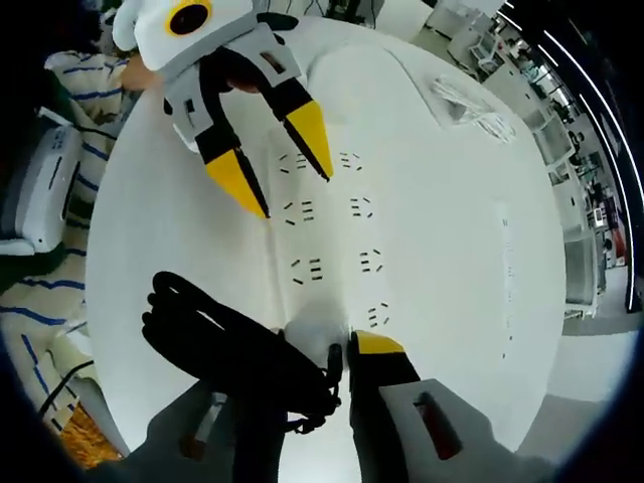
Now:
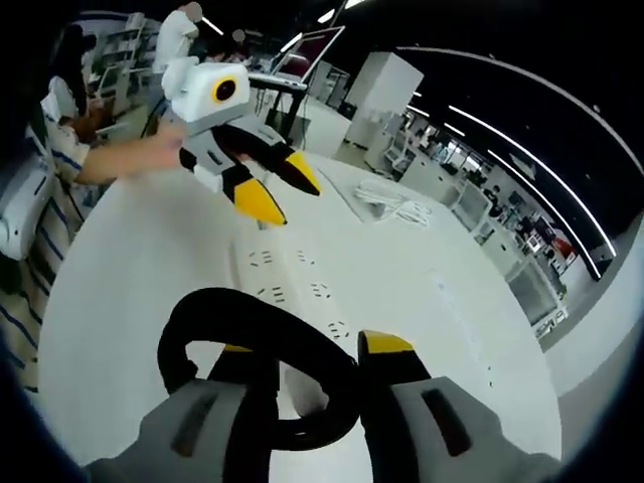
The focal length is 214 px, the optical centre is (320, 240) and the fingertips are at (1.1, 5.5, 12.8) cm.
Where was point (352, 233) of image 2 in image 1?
[421, 136]
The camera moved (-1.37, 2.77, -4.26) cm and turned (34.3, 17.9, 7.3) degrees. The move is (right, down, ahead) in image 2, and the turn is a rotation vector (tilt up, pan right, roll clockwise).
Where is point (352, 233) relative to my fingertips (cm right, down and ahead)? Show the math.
In image 1: (421, 136)
Lens distortion: too large to triangulate
Depth ~ 37.2 cm
Right of the camera = (x - centre x) * depth / focal length = (352 - 320) * 37.2 / 214 = 5.6 cm
Down from the camera = (y - centre y) * depth / focal length = (233 - 240) * 37.2 / 214 = -1.2 cm
Offset = (right, down, depth) - fingertips = (5.6, -1.2, 37.2) - (1.1, 5.5, 12.8) = (4.5, -6.7, 24.4) cm
Between the fingers? no
